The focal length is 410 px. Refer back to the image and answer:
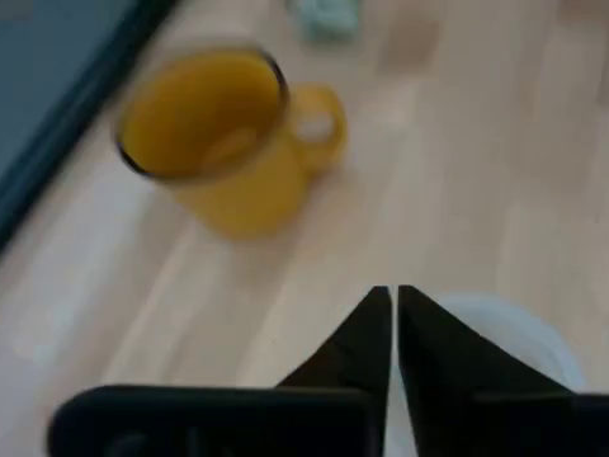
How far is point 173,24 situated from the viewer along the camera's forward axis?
0.436 m

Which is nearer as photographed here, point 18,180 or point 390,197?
point 390,197

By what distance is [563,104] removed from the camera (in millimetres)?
308

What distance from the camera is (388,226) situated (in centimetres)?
29.4

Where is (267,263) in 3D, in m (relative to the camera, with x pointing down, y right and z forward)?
(0.025, -0.026, 0.301)

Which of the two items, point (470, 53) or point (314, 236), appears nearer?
point (314, 236)

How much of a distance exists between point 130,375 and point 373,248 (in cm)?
18.8

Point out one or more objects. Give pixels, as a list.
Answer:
- wide cup (509, 342)

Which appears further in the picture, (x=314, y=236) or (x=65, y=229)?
(x=65, y=229)

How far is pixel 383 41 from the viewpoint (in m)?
0.373

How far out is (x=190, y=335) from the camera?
11.41 inches

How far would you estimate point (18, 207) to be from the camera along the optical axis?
0.365 metres

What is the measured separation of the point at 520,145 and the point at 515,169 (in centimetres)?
2.3

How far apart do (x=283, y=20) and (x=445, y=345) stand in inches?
16.18

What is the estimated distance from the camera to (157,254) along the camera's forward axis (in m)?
0.323

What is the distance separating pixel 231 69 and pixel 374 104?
0.125m

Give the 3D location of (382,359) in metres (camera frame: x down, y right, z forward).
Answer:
(0.022, 0.013, 0.066)

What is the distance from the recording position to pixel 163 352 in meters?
0.289
